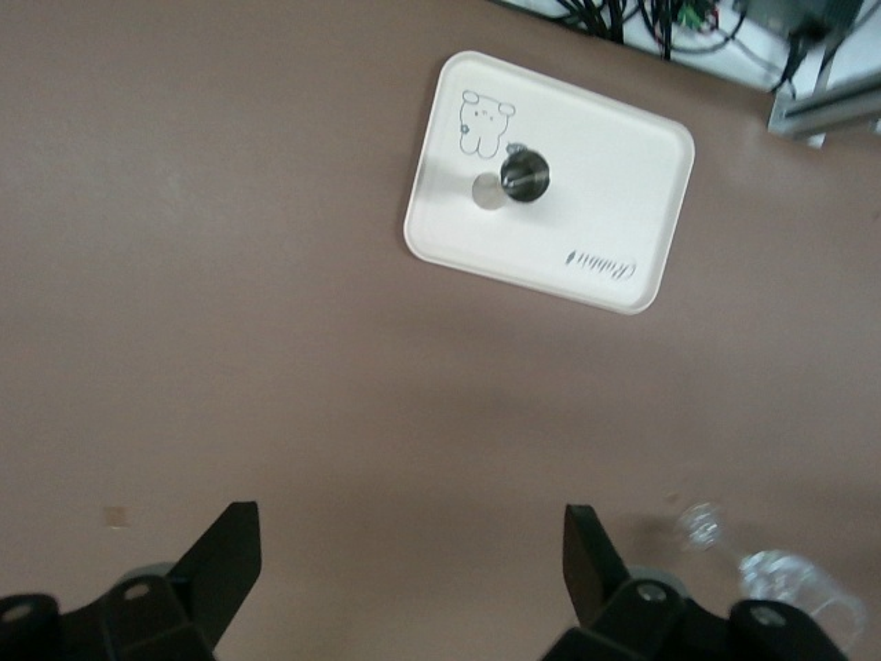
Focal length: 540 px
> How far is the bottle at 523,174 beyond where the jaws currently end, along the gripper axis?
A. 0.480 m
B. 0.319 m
B.
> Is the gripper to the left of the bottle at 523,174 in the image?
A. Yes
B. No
A.
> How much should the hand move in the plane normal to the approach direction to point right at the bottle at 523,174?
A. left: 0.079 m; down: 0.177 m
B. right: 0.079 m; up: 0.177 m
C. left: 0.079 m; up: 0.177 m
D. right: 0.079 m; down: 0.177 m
B.
